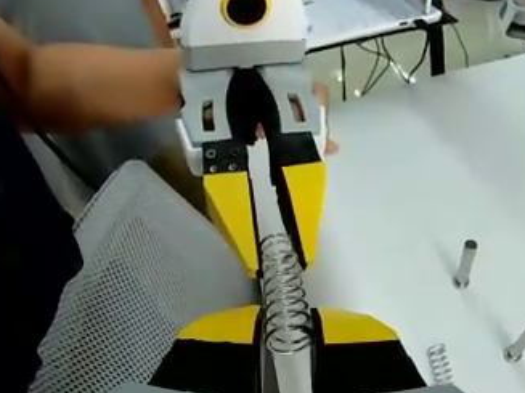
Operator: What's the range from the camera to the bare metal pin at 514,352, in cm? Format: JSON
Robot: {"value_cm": 18.6}
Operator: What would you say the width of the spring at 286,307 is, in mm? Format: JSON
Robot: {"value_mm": 16}
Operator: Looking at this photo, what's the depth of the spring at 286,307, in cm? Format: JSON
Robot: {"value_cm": 11.5}
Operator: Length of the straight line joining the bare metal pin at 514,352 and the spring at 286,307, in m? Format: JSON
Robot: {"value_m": 0.218}
